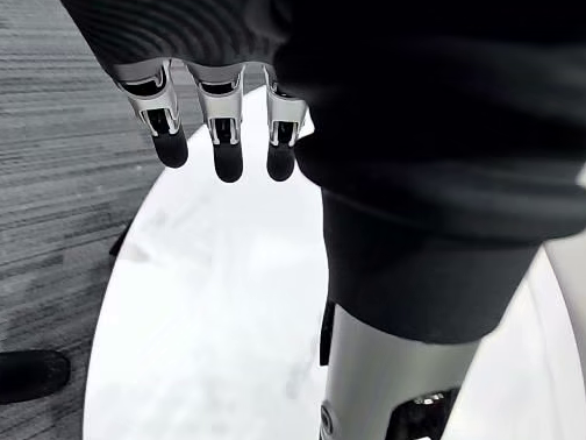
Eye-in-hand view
> the depth at point (152, 50) in meters? Just the number.
0.084
> Report the depth value at point (567, 389). [meters] Just the number.
0.544
> Tell me how far into the scene point (543, 285) sits, measured from the camera. [meters] Just the number.
0.586
> Where along the depth axis is point (105, 224), counting from the camera in meters? Just the number.
0.663
> What's the depth of point (259, 330) in this frame in meters? Just the number.
0.302
> How far does point (119, 155) lie from the point of view of this shot in meters? Just the number.
0.708
